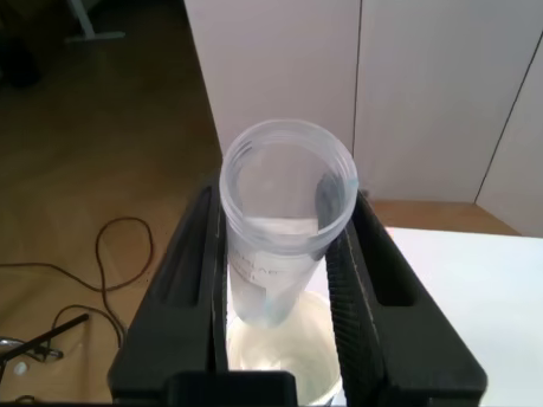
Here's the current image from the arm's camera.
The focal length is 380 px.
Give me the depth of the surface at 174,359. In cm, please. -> 6.8 centimetres
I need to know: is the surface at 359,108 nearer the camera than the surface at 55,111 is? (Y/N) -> Y
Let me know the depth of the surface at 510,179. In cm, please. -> 116.3 centimetres
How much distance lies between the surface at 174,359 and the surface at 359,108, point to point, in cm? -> 110.8 centimetres
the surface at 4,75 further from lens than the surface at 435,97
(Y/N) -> Y
